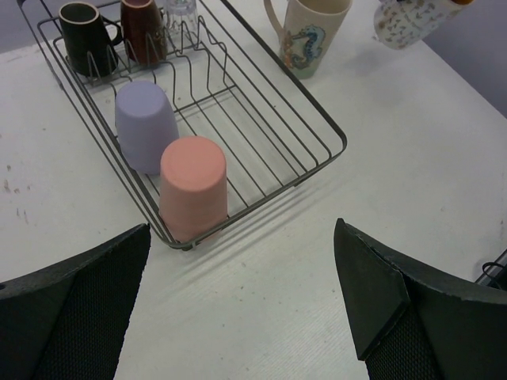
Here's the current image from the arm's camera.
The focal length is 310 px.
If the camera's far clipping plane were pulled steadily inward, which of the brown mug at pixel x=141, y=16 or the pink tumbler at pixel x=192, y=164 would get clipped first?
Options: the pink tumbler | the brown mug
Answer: the brown mug
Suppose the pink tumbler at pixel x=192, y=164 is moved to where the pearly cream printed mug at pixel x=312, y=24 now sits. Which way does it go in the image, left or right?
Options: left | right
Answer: right
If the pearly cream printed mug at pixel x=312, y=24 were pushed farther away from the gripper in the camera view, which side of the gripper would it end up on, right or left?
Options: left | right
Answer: right
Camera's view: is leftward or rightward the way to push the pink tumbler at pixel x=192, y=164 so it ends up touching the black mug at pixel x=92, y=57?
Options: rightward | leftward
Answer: leftward
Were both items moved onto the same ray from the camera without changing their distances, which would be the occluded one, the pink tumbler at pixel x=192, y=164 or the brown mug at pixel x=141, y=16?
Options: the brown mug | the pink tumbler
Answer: the brown mug
